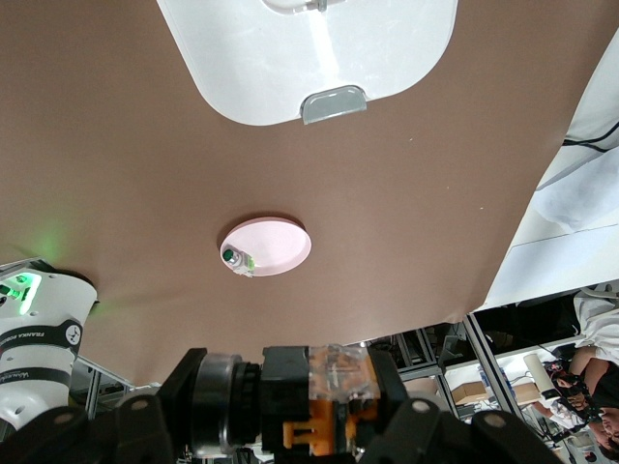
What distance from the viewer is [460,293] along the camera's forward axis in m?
1.157

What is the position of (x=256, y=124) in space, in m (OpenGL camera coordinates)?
(-0.055, 0.111, -0.371)

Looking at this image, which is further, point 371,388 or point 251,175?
point 251,175

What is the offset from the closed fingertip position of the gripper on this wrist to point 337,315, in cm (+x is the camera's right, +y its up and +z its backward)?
(8.3, -17.4, -94.9)

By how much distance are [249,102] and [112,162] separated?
316 millimetres

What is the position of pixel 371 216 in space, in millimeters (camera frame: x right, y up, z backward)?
(122, 41, -770)

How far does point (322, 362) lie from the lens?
0.448 feet

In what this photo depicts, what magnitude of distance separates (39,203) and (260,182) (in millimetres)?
351

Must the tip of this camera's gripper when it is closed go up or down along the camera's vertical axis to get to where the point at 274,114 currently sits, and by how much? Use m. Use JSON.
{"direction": "up", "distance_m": 0.181}

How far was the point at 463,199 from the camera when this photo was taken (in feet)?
2.565

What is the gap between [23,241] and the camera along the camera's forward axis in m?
0.647

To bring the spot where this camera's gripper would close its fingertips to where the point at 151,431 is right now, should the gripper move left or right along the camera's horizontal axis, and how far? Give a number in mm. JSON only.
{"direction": "left", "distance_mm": 31}

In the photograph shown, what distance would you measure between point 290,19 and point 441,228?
25.81 inches

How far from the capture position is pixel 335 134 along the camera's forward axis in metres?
0.589

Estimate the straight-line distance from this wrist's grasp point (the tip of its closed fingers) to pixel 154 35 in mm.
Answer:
433

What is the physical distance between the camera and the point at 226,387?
0.122 m

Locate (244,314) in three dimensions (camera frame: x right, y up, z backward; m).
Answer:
(-0.183, -0.210, -1.003)

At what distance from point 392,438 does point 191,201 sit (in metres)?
0.611

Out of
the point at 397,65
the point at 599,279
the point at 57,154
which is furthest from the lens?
the point at 599,279

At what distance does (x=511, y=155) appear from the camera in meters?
0.700

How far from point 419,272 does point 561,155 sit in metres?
0.423

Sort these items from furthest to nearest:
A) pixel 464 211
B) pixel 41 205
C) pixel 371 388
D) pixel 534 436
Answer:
pixel 464 211 > pixel 41 205 > pixel 371 388 > pixel 534 436

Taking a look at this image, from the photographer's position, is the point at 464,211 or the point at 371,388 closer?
the point at 371,388

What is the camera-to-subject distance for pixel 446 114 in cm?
59.8

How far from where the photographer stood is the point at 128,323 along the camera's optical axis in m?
0.933

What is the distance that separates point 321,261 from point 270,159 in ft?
1.094
